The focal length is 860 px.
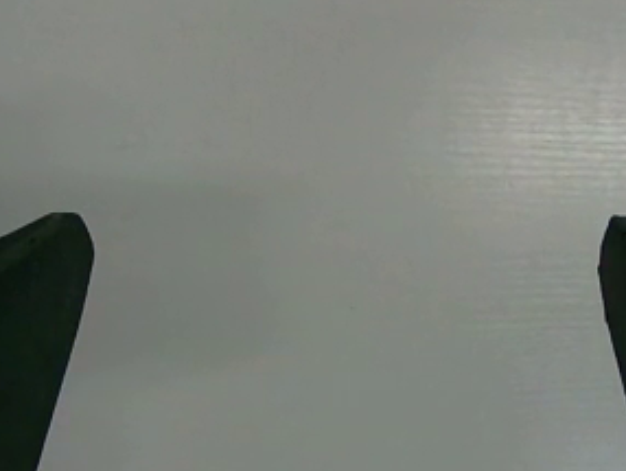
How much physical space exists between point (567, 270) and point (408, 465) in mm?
117

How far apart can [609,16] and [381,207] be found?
0.460 ft

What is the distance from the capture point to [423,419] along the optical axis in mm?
407

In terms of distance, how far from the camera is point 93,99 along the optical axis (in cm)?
39.7

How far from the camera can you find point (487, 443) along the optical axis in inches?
16.04

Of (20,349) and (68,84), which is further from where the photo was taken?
(68,84)

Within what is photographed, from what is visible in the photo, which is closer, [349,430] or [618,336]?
[618,336]

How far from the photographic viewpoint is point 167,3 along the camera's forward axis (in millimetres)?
391

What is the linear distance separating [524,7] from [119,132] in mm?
197

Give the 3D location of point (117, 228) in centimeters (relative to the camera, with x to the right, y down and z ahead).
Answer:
(-8.9, -0.4, 40.2)

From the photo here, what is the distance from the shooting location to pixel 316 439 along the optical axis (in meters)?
0.409

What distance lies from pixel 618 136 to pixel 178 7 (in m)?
0.214

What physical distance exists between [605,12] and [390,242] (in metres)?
0.148

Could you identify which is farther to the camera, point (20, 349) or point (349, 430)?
point (349, 430)

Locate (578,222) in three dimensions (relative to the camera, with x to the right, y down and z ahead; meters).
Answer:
(0.125, -0.006, 0.396)

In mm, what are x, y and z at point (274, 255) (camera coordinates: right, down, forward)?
(-17, 8, 401)

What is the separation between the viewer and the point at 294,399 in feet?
1.338

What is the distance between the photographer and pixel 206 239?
40.1cm

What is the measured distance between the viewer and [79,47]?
1.294ft

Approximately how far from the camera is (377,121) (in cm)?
39.4

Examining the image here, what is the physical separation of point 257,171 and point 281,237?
0.032 metres
